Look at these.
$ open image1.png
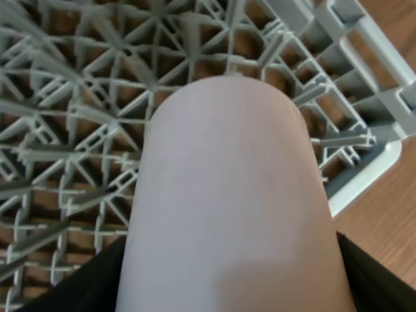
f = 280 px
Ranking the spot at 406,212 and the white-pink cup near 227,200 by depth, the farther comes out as the spot at 406,212.
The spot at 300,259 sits 6.5 cm from the camera.
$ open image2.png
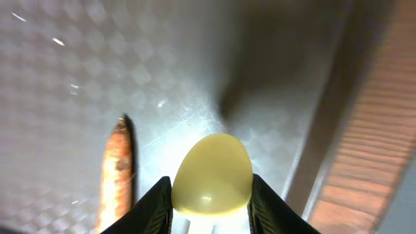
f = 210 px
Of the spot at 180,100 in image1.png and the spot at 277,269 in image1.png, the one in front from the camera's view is the spot at 277,269 in image1.png.
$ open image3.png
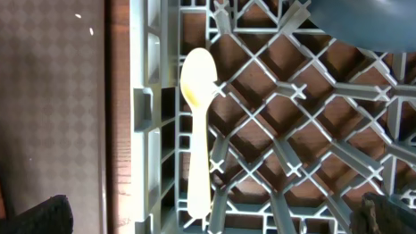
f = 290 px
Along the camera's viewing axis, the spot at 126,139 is 30.4 cm out.
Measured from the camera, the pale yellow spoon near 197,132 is 26.5 cm away.
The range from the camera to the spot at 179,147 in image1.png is 8.3 cm.
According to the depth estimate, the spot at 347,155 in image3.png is 23.2 cm from the camera.
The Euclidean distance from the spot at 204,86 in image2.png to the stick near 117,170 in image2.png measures 8.4 cm.
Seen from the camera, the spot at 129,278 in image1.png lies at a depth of 7.3 cm.
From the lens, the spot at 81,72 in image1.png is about 28.6 cm away.
